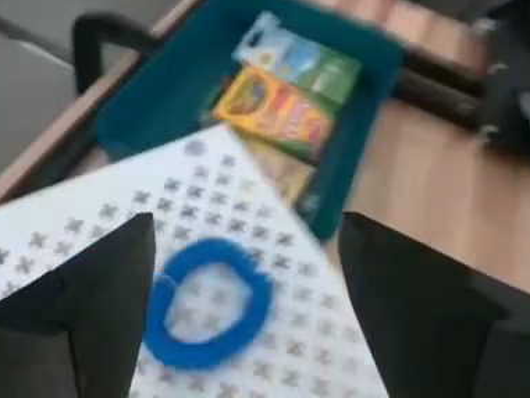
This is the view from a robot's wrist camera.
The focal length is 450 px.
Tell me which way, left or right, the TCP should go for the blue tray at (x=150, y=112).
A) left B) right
A

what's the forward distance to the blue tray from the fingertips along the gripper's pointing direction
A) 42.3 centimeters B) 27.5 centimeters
B

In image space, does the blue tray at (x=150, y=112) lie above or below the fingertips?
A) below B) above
B

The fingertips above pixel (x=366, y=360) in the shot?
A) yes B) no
A

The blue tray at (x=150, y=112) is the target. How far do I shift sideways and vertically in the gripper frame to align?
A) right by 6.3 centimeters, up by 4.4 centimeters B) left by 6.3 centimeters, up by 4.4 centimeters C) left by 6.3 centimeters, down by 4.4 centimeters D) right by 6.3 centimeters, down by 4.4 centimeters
C

